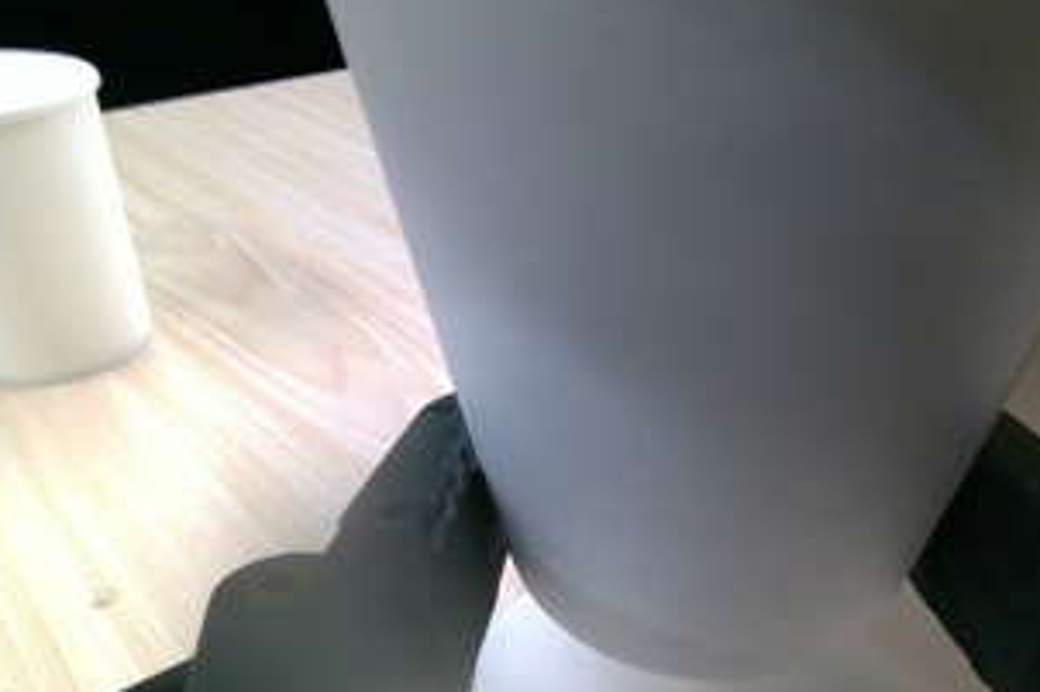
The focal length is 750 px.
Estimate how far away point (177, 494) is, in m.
0.215
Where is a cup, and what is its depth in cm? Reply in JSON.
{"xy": [18, 211], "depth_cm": 22.0}
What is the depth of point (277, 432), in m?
0.238
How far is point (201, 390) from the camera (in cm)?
25.3
